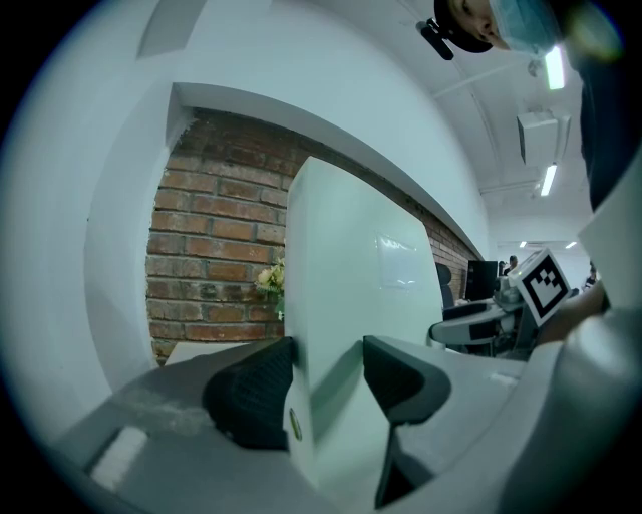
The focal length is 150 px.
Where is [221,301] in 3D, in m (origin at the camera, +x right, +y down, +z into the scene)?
(-0.283, 0.116, 0.354)

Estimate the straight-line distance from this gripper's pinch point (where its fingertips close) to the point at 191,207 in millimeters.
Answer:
458

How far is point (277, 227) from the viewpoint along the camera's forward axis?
43.5 cm

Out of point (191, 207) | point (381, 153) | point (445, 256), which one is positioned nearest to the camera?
point (191, 207)

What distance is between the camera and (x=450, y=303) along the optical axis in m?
0.785

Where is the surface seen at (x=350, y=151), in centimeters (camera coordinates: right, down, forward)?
(9.0, -38.8, 47.2)

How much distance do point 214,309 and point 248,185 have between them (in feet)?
1.193

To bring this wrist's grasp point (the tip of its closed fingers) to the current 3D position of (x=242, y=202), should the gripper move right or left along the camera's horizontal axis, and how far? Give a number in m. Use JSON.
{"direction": "left", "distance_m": 0.243}

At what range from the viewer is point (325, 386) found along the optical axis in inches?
3.14

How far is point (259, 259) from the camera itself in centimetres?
40.8

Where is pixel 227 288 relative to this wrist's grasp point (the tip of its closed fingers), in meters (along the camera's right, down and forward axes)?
(-0.274, 0.028, 0.253)

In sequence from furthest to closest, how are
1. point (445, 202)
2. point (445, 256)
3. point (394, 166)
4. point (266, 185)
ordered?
point (445, 256) > point (445, 202) > point (394, 166) > point (266, 185)

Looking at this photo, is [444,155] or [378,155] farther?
[444,155]

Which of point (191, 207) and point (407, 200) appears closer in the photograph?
point (191, 207)

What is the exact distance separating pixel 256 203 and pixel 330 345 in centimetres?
43.2

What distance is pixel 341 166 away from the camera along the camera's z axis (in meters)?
0.547

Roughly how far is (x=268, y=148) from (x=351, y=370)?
576mm

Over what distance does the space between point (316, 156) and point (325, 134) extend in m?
0.099

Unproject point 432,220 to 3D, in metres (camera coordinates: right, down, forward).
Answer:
(0.790, -0.284, 0.957)

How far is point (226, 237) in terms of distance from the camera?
362 millimetres

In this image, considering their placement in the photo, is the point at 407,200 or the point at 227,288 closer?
the point at 227,288

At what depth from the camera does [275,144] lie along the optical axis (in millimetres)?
416

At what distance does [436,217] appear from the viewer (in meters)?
0.984

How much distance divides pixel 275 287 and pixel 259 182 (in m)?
0.314

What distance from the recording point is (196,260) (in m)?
0.322

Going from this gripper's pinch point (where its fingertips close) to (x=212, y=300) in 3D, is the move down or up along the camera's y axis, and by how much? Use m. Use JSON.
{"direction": "down", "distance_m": 0.059}

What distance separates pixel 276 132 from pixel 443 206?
948mm
